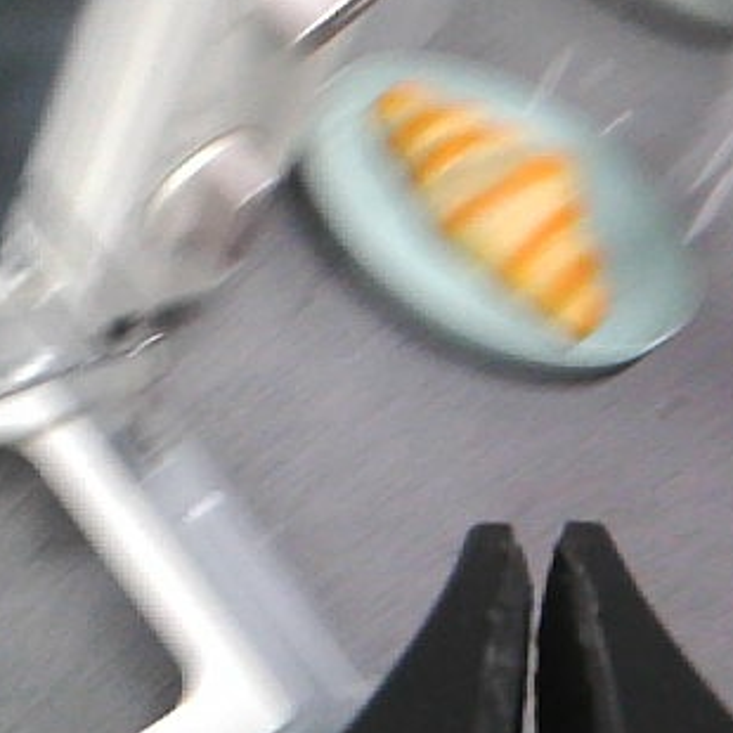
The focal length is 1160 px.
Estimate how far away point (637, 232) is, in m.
0.608
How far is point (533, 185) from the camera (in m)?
0.522
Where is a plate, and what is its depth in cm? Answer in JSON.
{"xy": [377, 218], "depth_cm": 51.4}
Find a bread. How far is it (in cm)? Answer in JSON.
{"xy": [502, 195], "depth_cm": 51.6}
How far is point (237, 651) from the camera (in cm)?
30.6
